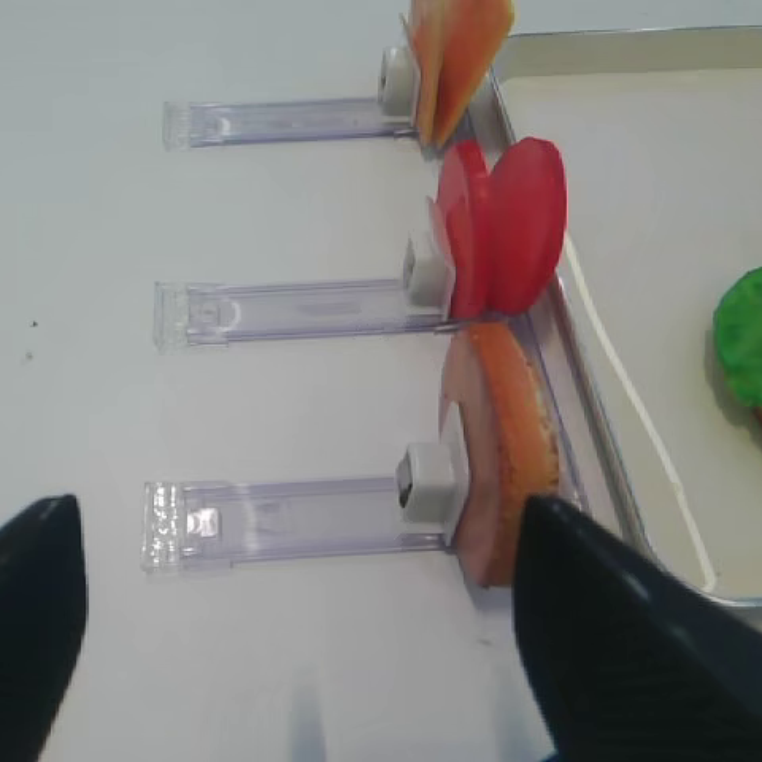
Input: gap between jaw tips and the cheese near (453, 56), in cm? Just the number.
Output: 36.6
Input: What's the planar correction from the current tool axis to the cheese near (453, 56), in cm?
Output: right: 8.9, up: 6.2
